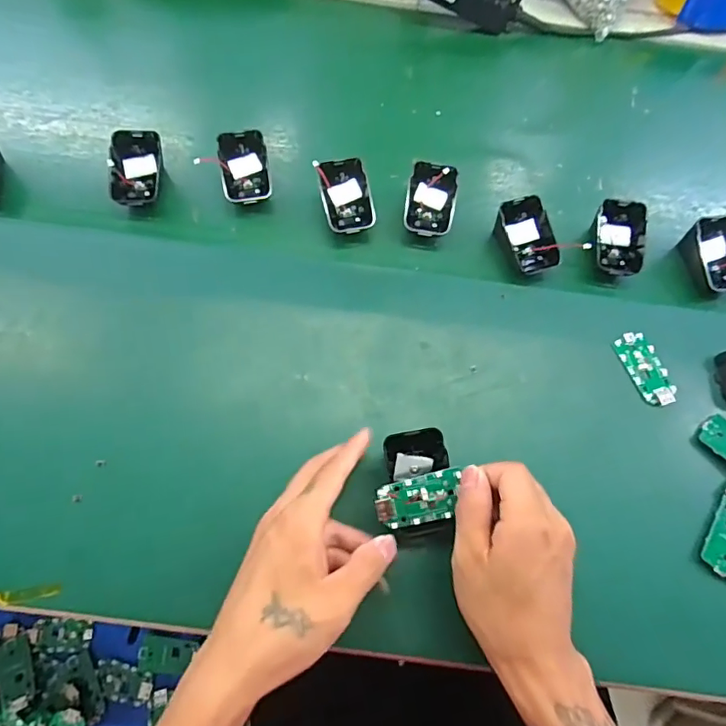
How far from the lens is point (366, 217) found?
466mm

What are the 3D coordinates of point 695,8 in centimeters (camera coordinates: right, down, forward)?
(42.7, -45.6, 62.8)

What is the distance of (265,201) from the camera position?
48.0cm

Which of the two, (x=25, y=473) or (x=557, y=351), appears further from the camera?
(x=557, y=351)

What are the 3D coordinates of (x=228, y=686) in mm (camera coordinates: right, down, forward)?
(-66, 158, 257)

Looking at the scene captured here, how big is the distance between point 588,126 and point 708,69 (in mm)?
308

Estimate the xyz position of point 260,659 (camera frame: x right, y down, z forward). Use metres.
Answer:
(-0.051, 0.149, 0.264)

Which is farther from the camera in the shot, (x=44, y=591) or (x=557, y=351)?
(x=557, y=351)

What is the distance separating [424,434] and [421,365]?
0.252 feet

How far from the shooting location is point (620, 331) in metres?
0.45

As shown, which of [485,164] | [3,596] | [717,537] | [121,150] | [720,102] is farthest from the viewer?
[720,102]

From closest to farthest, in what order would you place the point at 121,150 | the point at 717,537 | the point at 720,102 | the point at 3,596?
1. the point at 3,596
2. the point at 717,537
3. the point at 121,150
4. the point at 720,102

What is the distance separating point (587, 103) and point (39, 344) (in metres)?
0.62

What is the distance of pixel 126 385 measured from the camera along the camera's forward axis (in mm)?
401

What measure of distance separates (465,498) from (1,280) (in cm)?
41.3

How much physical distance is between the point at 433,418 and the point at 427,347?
0.06m

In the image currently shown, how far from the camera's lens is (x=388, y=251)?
0.47m

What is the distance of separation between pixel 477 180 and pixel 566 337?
0.19 meters

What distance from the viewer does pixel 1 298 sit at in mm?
415

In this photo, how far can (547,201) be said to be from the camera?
0.50m

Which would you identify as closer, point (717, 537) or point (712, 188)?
point (717, 537)

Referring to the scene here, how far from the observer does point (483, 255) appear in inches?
18.63

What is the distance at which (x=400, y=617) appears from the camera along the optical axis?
403 millimetres
